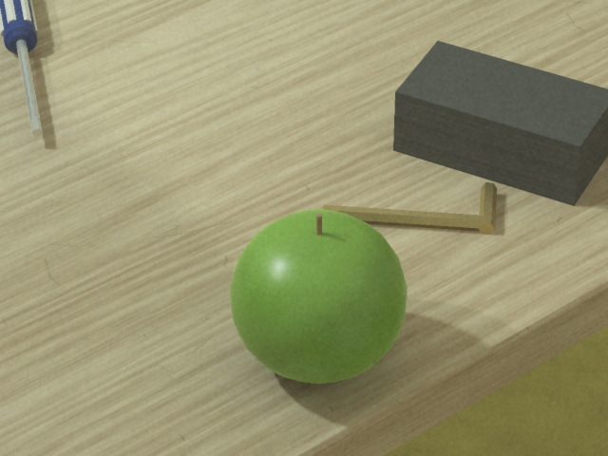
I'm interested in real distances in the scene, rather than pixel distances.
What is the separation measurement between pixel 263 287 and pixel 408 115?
19.0cm

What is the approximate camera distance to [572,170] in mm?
1046

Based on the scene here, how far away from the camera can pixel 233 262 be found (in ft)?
3.36

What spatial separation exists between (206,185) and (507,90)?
0.522 ft

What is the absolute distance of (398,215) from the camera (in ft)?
3.42

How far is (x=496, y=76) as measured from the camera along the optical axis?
3.546ft

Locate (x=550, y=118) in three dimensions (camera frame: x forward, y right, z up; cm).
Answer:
(105.3, 12.2, 5.4)

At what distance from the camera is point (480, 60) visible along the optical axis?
109.2cm

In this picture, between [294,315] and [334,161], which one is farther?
[334,161]

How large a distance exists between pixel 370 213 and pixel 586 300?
11.5 centimetres

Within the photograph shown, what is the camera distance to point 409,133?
108.2 cm

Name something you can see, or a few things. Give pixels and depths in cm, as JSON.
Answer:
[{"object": "block", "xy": [503, 122], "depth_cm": 105.1}]

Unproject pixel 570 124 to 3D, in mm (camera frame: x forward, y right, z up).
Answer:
(1049, 131, 51)

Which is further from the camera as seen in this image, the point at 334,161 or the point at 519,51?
the point at 519,51

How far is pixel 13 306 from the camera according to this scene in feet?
3.28

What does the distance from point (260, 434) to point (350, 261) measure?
8.7cm

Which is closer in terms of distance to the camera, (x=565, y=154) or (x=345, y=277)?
(x=345, y=277)

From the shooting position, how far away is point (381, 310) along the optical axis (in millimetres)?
922
